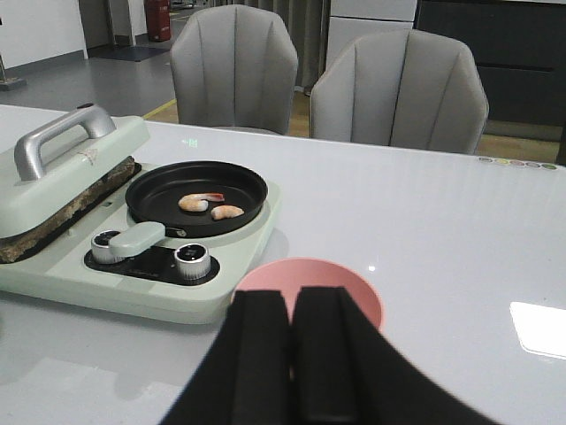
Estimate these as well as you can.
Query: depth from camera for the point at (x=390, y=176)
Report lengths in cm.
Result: The point at (x=390, y=176) sits about 75.9 cm away.
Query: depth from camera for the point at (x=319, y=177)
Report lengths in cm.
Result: The point at (x=319, y=177) sits about 74.5 cm away.
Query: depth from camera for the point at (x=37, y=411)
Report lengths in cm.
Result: The point at (x=37, y=411) sits about 34.9 cm away.
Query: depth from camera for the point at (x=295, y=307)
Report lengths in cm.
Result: The point at (x=295, y=307) sits about 10.2 cm away.
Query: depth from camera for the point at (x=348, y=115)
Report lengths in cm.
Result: The point at (x=348, y=115) sits about 129.3 cm away.
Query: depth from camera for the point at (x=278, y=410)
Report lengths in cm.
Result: The point at (x=278, y=410) sits about 7.1 cm away.
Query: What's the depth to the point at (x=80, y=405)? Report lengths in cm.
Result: Estimated at 35.6 cm.
